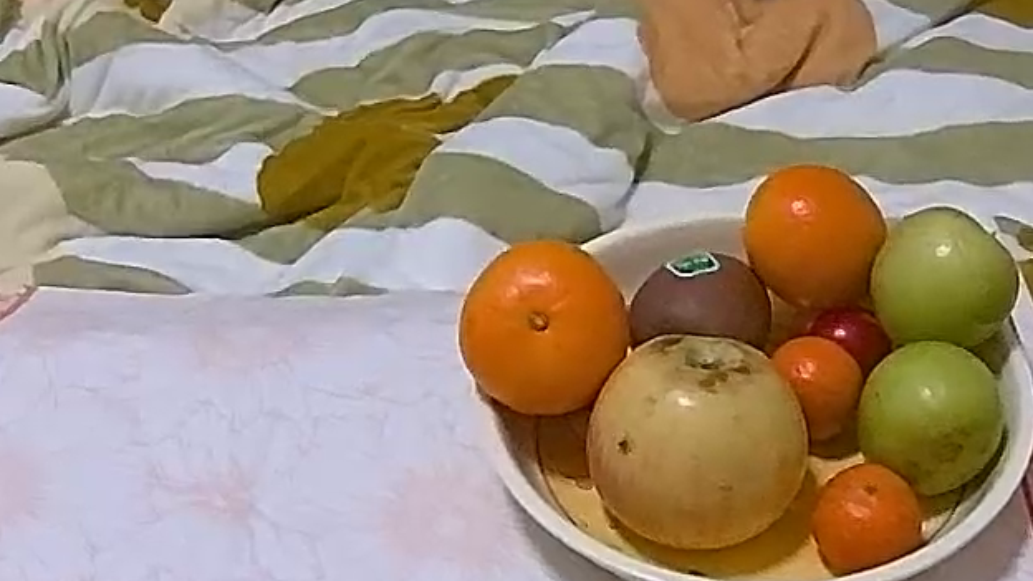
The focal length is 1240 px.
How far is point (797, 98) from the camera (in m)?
1.008
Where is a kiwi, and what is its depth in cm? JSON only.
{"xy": [701, 303], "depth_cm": 45.8}
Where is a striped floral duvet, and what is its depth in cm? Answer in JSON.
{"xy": [283, 68], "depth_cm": 107.1}
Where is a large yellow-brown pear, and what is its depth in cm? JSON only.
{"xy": [697, 441], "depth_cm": 38.5}
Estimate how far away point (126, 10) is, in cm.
111.1
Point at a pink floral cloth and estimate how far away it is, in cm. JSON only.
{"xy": [317, 548], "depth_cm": 42.7}
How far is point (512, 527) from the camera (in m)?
0.433
